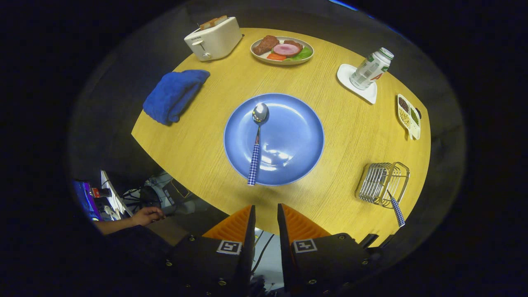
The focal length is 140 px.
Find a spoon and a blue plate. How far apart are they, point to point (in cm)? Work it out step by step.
Spoon: at (256, 142), depth ≈ 27.1 cm
Blue plate: at (297, 140), depth ≈ 27.7 cm
Difference in the image plane ≈ 8.4 cm
Depth difference = 27.7 − 27.1 = 0.6 cm
Straight-line distance = √(difference in the image plane² + depth difference²) = √(8.4² + 0.6²) = 8.4 cm
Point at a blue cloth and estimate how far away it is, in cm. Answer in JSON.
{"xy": [175, 95], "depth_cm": 25.1}
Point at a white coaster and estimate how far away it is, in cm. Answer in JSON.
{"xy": [346, 76], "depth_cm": 28.8}
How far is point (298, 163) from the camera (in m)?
0.266
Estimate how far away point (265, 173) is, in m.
0.267
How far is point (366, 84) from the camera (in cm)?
24.5
